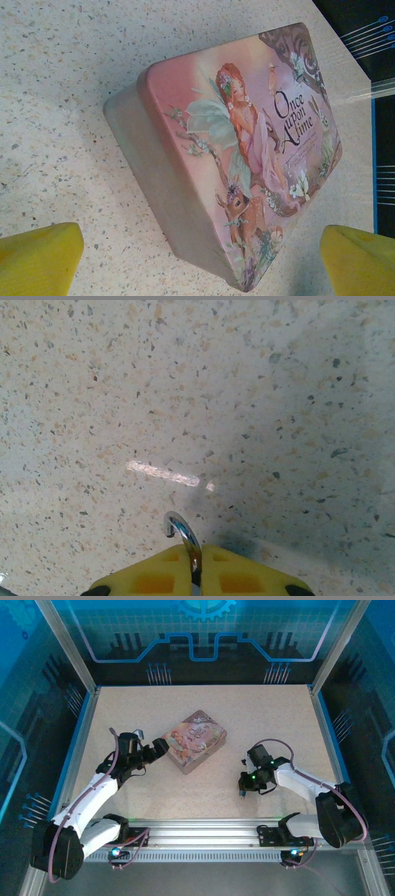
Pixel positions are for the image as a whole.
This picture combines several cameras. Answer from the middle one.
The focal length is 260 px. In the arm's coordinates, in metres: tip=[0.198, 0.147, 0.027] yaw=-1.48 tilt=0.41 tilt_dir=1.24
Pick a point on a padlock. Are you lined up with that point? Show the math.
Padlock: pixel (185, 535)
Where the gripper would land: (213, 529)
Gap right in the picture ≈ -0.003 m
Gap up in the picture ≈ 0.009 m, ignoring height (the point only appears below the landing spot because of the viewpoint)
Picture right, in the arm's axes = (cos(yaw), sin(yaw)) = (cos(-1.48), sin(-1.48)) = (0.091, -0.996)
Picture up, in the arm's axes = (-sin(yaw), cos(yaw)) = (0.996, 0.091)
Move = gap right × picture right + gap up × picture up = -0.003 × (0.091, -0.996) + 0.009 × (0.996, 0.091) = (0.009, 0.004) m
Target = tip + move = (0.198, 0.147) + (0.009, 0.004) = (0.207, 0.151) m
Length of the move = √(0.009² + 0.004²) = 0.010 m
Lined up (within 0.02 m)? 0.010 < 0.02, so yes
